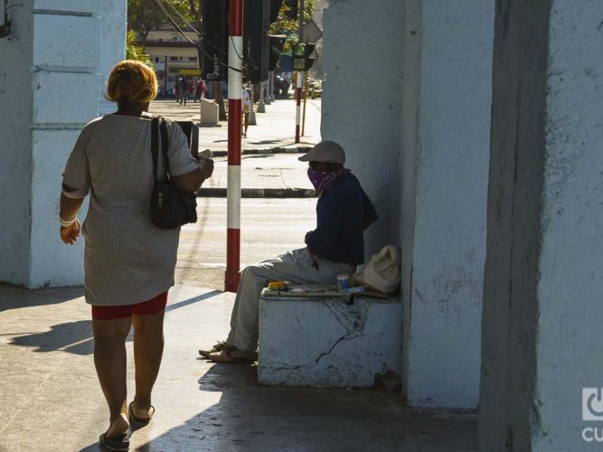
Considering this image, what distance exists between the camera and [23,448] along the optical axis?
29.6ft

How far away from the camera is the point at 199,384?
11.3 metres

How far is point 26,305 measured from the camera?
49.1ft

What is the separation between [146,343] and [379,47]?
11.2ft

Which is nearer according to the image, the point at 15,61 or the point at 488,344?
the point at 488,344

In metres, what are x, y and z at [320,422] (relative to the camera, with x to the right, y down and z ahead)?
(0.10, 1.01, 10.03)

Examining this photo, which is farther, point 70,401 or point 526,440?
point 70,401

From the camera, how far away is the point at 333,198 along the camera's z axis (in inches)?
464

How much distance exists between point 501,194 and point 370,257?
7268mm

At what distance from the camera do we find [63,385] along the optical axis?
36.0ft

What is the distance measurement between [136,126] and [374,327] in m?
2.70

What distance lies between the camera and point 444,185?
10216 mm

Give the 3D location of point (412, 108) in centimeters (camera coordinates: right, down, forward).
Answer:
(60, -64, 1060)

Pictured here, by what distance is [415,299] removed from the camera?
10.4m

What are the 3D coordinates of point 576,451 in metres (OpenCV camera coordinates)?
(0.66, 0.54, 4.72)

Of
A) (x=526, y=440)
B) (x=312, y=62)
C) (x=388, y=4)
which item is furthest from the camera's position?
(x=312, y=62)

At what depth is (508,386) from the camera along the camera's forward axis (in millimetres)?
5177

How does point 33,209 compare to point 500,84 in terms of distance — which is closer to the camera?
point 500,84

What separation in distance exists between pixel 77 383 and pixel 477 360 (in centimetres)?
229

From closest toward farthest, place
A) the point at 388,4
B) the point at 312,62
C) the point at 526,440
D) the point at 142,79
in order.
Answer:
the point at 526,440 → the point at 142,79 → the point at 388,4 → the point at 312,62

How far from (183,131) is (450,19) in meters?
1.48

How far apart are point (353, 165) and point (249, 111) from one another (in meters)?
54.5

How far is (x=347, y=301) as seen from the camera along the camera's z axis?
1121 centimetres
